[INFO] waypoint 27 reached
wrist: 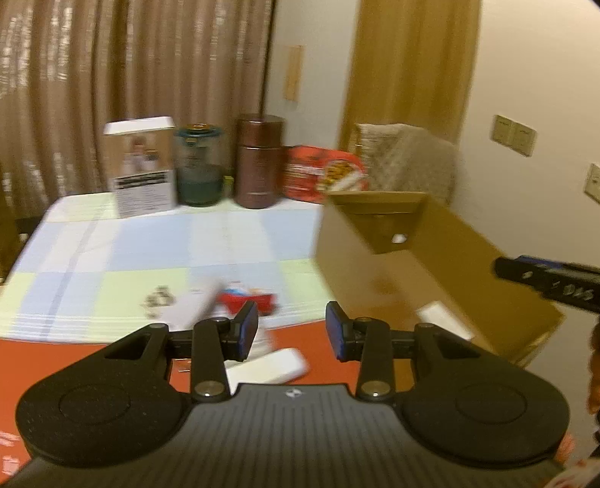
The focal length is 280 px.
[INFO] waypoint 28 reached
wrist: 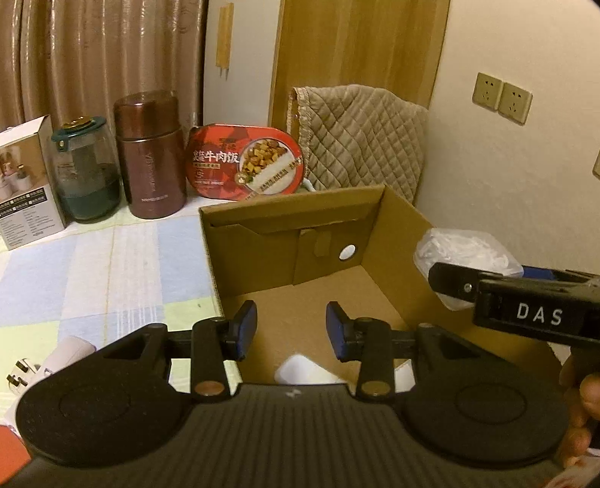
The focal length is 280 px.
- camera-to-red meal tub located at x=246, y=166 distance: 46 centimetres
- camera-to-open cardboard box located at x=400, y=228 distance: 31 centimetres
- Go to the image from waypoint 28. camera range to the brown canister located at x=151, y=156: 37 centimetres
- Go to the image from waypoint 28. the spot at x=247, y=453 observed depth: 4 centimetres
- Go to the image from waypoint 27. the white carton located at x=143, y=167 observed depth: 48 centimetres
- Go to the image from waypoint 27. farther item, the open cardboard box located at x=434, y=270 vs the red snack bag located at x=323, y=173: the red snack bag
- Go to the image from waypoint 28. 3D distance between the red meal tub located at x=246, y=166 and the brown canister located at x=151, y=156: 16 centimetres
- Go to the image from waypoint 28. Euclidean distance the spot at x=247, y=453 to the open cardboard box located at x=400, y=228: 30 centimetres
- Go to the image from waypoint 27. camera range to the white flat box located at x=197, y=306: 32 centimetres
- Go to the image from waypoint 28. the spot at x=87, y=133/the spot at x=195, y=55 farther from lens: the spot at x=195, y=55
